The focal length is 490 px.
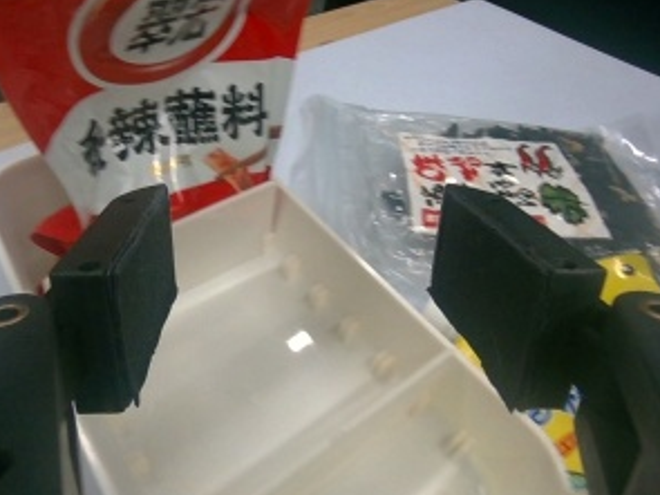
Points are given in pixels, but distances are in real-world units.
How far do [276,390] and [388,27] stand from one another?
1.489ft

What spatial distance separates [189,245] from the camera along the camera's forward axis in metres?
0.244

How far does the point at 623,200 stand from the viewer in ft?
1.146

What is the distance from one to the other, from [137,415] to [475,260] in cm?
18.9

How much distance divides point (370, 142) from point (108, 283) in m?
0.311

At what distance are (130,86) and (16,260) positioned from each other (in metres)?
0.084

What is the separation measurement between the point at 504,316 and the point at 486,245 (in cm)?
1.3

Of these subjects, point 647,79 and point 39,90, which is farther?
point 647,79

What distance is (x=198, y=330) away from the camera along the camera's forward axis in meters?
0.258

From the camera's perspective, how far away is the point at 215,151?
238 millimetres

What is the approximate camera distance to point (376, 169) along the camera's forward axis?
343mm

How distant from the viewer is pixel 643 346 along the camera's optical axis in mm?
68

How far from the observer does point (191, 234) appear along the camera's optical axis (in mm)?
239

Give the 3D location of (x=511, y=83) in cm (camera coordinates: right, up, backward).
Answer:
(17.7, 16.1, -49.8)

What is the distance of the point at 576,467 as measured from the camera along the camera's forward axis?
0.754 ft

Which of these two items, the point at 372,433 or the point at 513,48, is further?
the point at 513,48

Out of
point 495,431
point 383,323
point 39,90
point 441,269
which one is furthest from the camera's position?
point 383,323

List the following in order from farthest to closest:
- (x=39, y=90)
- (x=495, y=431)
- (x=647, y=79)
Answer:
1. (x=647, y=79)
2. (x=495, y=431)
3. (x=39, y=90)

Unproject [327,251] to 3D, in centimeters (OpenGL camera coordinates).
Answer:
(-0.2, -0.2, -25.5)

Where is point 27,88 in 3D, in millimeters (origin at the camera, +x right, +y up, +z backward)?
(-108, 57, -162)

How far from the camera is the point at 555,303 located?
0.258 ft

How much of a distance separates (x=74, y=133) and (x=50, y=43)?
36 mm

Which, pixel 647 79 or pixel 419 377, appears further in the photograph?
pixel 647 79
